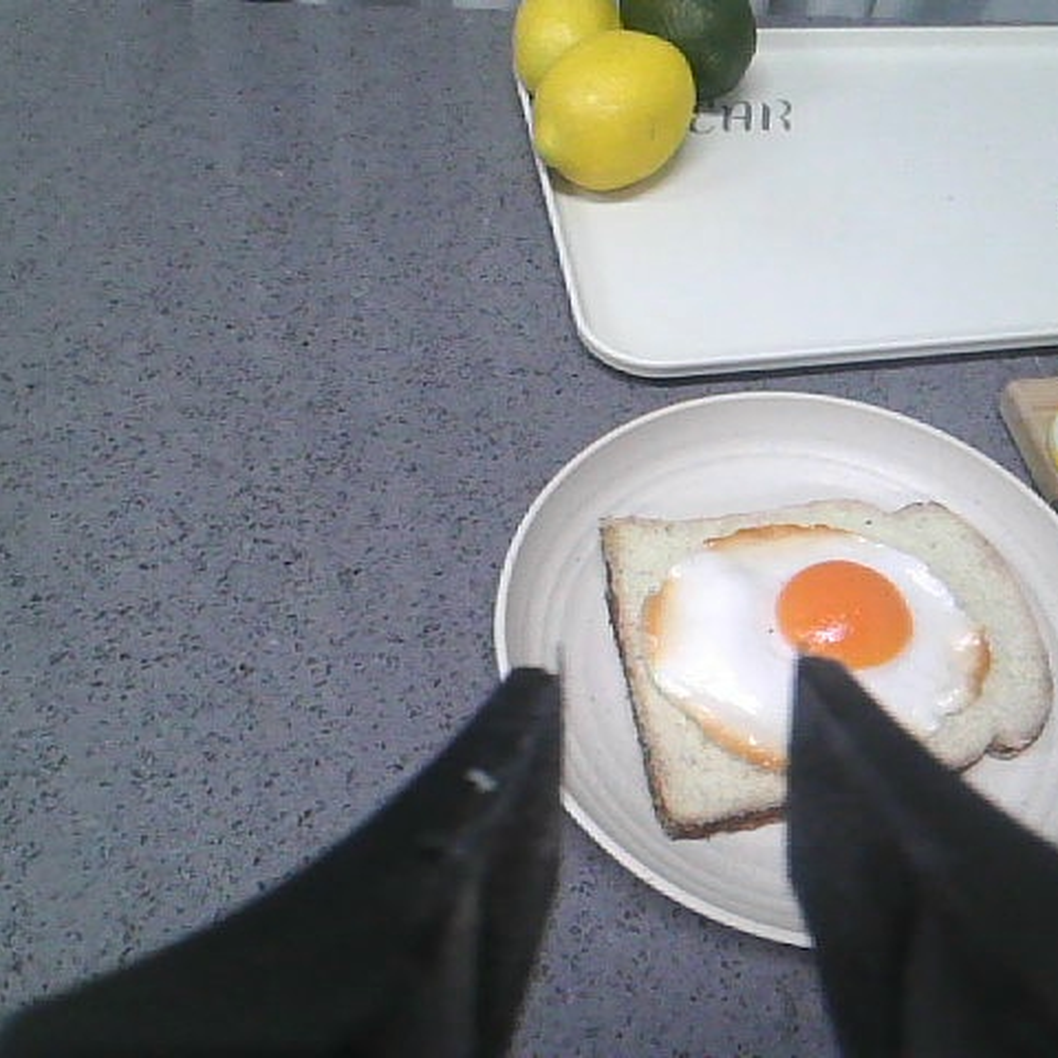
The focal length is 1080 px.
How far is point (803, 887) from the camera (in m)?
0.107
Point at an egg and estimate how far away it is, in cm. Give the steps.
Position in the image: (763, 596)
Edge pixels: (651, 674), (958, 603)
Size in pixels = √((958 - 651)² + (674 - 603)²) = 315 px
Physical size ≈ 10.2 cm
Depth = focal length × physical size / size in pixels = 1080 × 10.2 / 315 = 35.0 cm
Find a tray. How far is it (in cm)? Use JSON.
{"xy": [900, 188], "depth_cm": 54.1}
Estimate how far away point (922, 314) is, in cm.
47.5
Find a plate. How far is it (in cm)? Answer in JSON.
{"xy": [739, 450], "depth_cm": 39.7}
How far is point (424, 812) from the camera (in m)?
0.085
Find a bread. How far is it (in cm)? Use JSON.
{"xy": [704, 787], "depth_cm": 30.2}
